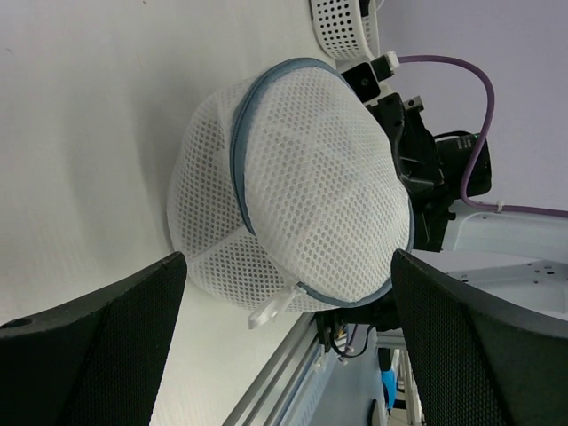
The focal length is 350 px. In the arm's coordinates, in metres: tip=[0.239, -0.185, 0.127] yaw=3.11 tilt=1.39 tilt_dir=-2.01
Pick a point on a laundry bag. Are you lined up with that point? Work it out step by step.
Laundry bag: at (290, 217)
Going straight down, the gripper lands at: (94, 270)
Error right in the picture ≈ 0.028 m
Error up in the picture ≈ 0.025 m
Picture right, in the arm's axes = (cos(yaw), sin(yaw)) = (cos(3.11), sin(3.11)) = (-1.000, 0.032)
Picture up, in the arm's axes = (-sin(yaw), cos(yaw)) = (-0.032, -1.000)
Move = error right × picture right + error up × picture up = 0.028 × (-1.000, 0.032) + 0.025 × (-0.032, -1.000) = (-0.029, -0.024) m
Target = tip + move = (0.239, -0.185) + (-0.029, -0.024) = (0.210, -0.209) m
Distance to move = √((-0.029)² + (-0.024)²) = 0.038 m
Lined up (within 0.02 m)? 0.038 ≥ 0.02, so no
